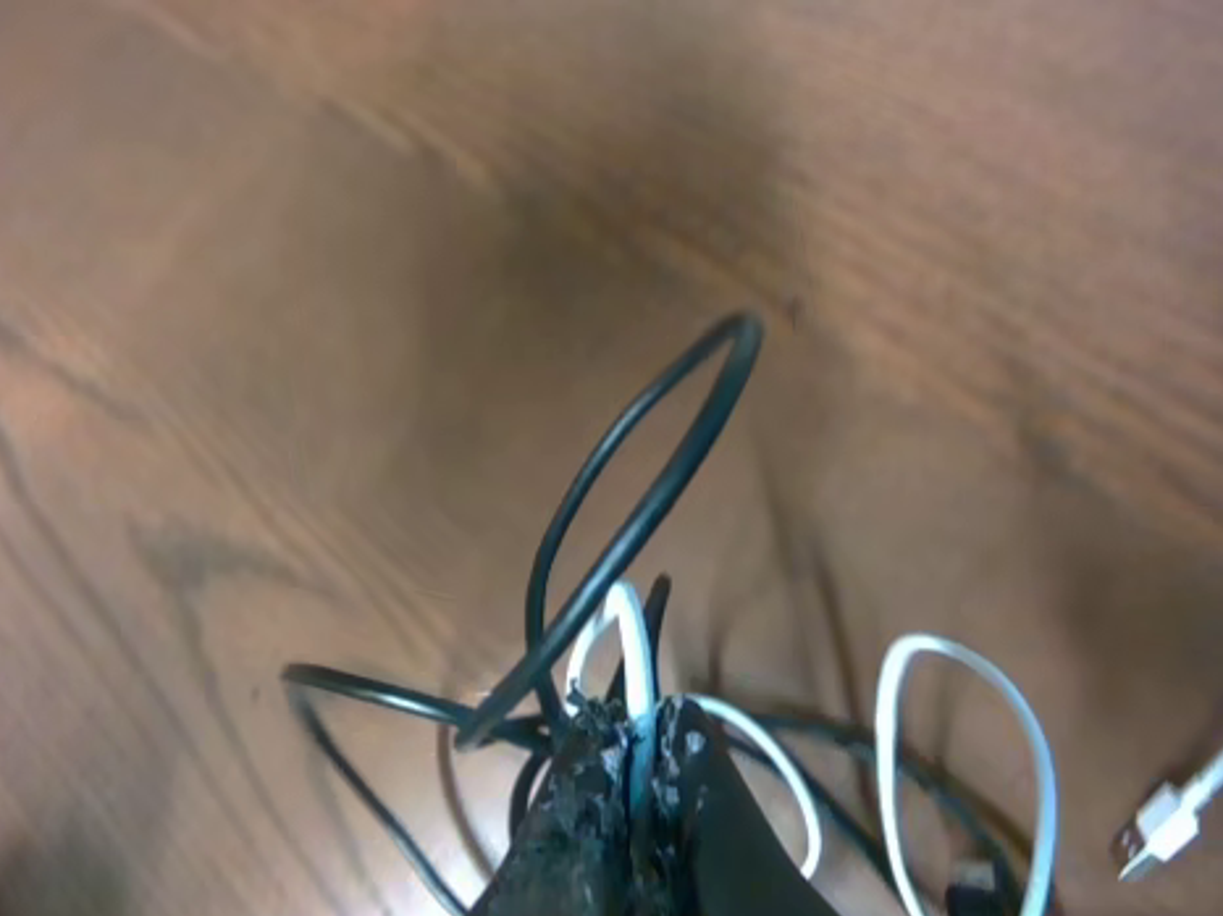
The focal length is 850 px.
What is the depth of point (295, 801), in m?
0.317
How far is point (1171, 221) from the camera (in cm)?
30.2
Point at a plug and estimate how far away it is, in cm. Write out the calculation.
Position in the image: (1163, 828)
Edges: (1119, 870), (1193, 796)
Apparent span = √((1193 - 1119)² + (870 - 796)²) = 105 px
Actual span ≈ 3.0 cm
Distance from the camera = focal length × actual span / apparent span = 850 × 3.0 / 105 = 24.3 cm
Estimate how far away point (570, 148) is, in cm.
38.7
